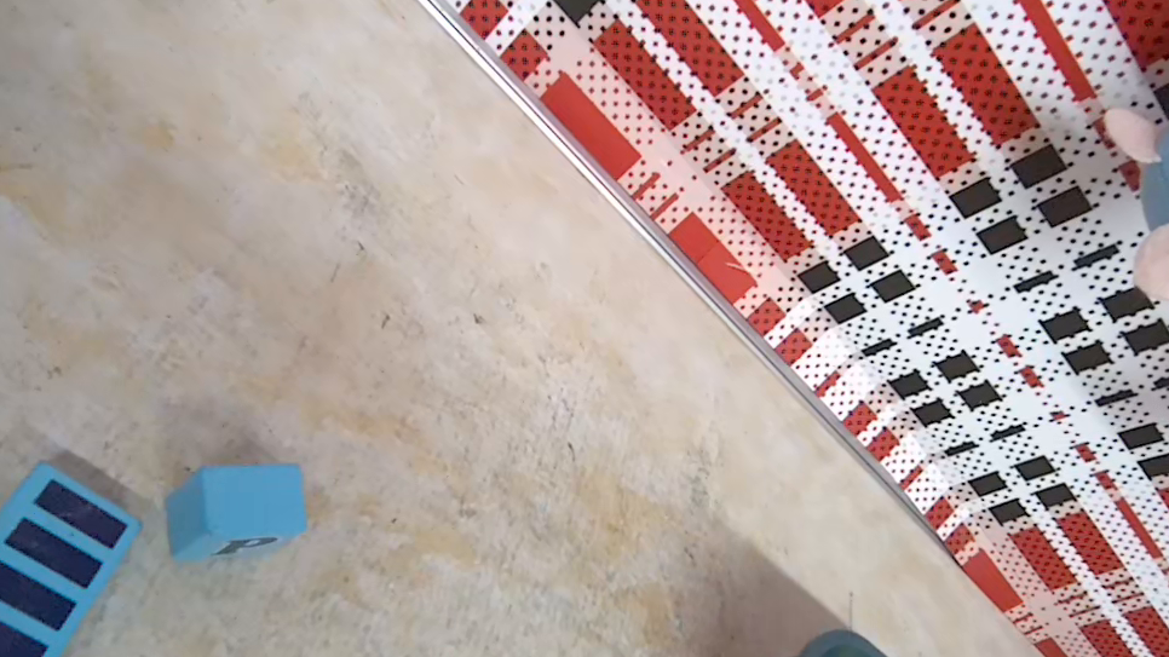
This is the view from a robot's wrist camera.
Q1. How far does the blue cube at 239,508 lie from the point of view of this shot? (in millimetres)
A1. about 221 mm

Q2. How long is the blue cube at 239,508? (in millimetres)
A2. about 37 mm

